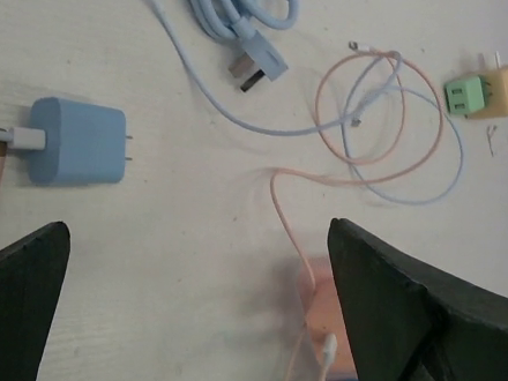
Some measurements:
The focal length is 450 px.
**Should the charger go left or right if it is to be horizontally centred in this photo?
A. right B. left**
A

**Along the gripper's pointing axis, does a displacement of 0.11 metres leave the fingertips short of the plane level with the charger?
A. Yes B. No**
B

